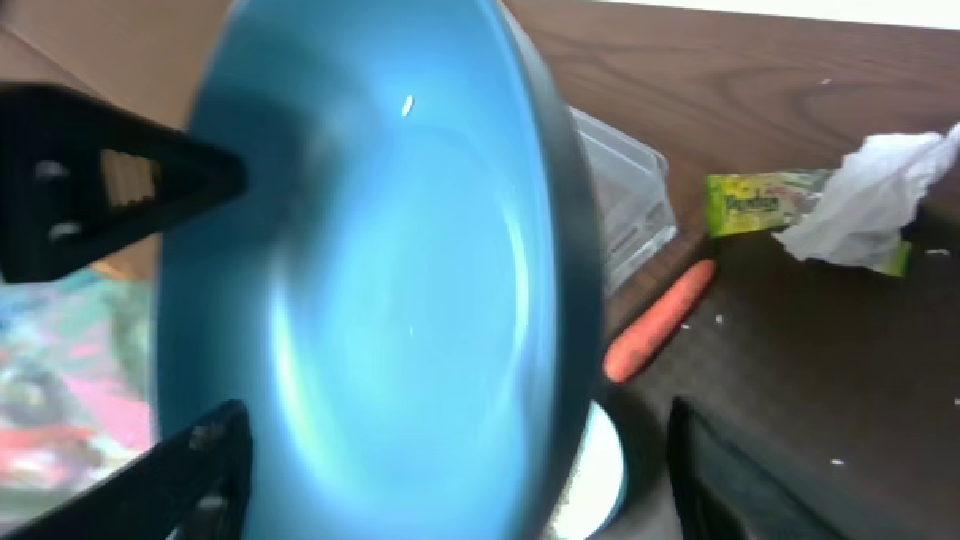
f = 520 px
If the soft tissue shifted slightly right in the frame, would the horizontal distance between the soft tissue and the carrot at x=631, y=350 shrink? No
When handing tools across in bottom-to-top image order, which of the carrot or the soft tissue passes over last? The soft tissue
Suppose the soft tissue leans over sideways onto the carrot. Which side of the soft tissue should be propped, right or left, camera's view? Left
